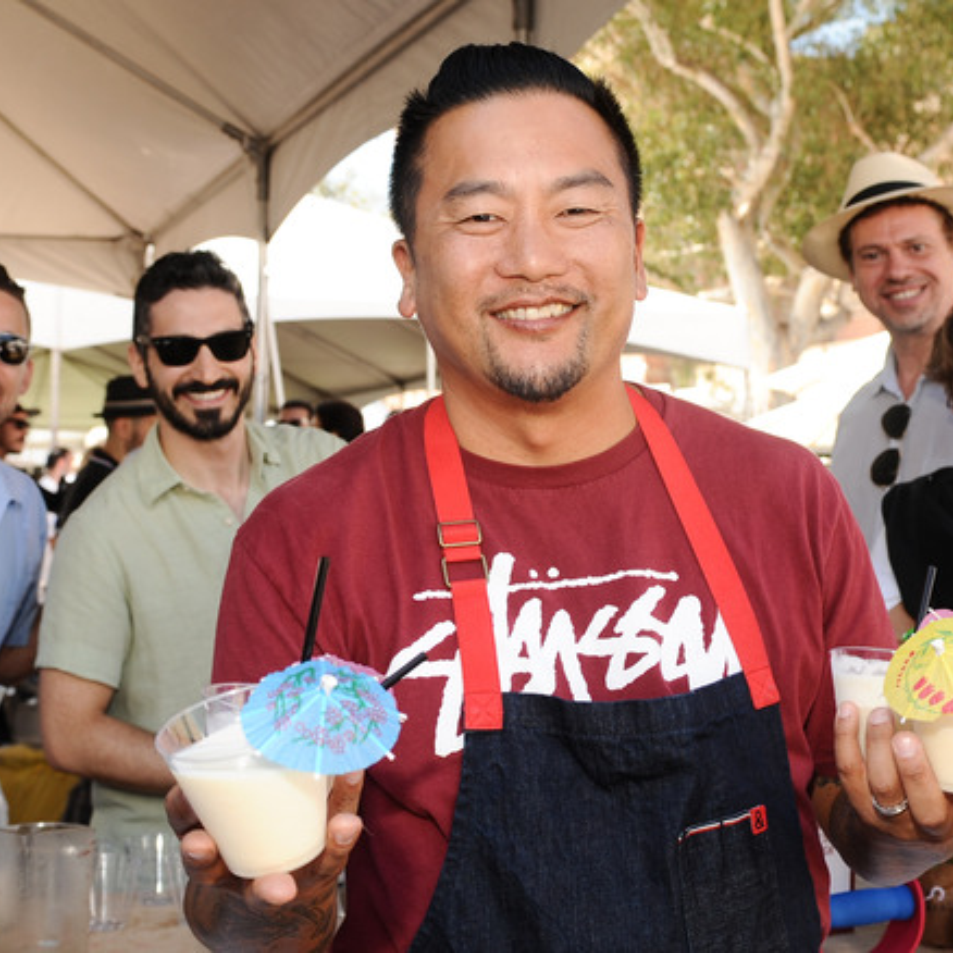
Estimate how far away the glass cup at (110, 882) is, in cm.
238.1
